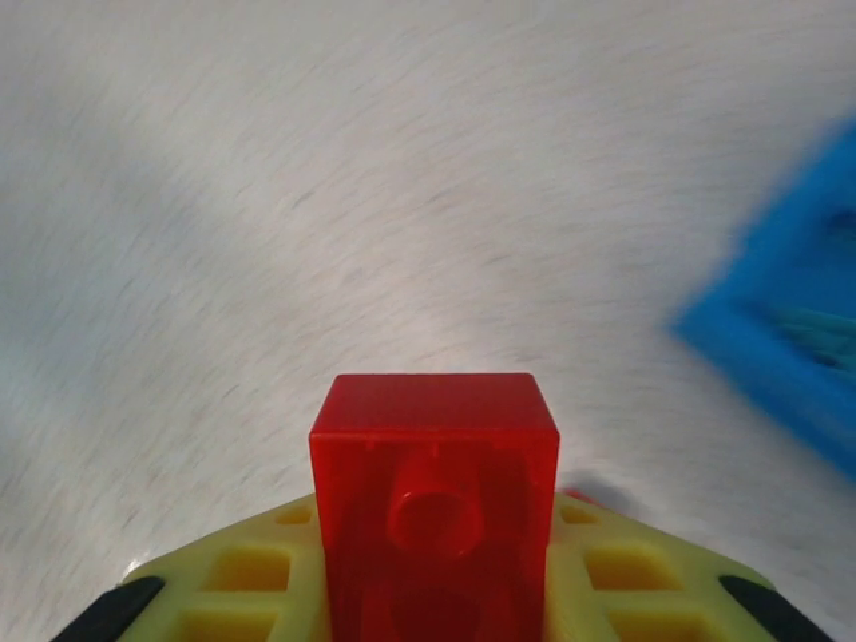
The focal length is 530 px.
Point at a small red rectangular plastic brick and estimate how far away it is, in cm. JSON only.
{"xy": [435, 464], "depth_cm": 6.7}
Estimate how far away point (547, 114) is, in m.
0.33
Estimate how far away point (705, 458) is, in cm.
25.5
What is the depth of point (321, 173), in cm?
33.2
